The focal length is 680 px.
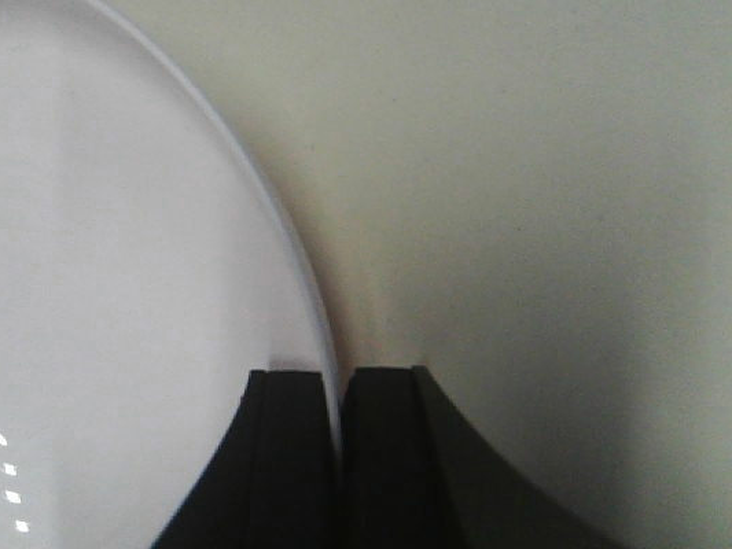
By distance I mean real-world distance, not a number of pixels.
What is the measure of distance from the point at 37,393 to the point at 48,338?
0.01 m

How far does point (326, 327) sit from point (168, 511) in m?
0.06

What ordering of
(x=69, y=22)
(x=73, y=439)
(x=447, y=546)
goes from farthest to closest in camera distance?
(x=73, y=439)
(x=69, y=22)
(x=447, y=546)

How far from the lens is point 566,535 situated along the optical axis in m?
0.07

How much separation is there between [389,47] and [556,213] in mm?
56

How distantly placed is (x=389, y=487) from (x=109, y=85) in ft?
0.37

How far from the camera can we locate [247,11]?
175 mm

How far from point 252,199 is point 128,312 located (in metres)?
0.04

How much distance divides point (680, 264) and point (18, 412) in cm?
15.6

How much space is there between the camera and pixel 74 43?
0.15 metres

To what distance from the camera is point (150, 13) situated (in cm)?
18.9

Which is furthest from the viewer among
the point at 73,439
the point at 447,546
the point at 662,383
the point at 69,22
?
the point at 73,439

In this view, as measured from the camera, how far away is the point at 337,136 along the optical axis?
0.16 metres

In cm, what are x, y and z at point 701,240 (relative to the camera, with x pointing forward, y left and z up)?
(12.3, -5.9, 0.6)

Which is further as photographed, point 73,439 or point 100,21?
point 73,439

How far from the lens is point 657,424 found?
122mm

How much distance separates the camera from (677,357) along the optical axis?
0.402ft

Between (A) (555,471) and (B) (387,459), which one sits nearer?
(B) (387,459)

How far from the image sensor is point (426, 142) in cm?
14.9

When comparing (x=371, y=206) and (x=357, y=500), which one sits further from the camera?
(x=371, y=206)

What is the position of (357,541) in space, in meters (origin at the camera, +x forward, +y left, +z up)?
(0.076, 0.001, -0.029)

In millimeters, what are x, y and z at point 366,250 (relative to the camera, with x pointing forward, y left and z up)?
(151, 0, 5)

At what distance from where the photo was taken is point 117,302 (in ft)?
0.52
